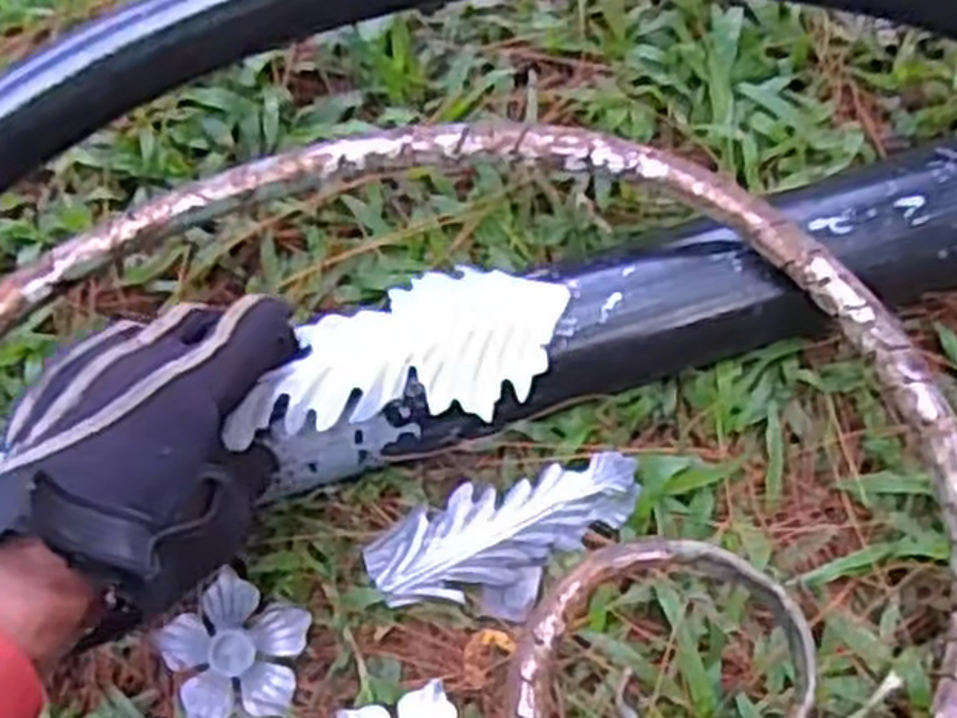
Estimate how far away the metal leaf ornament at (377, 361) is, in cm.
51.5
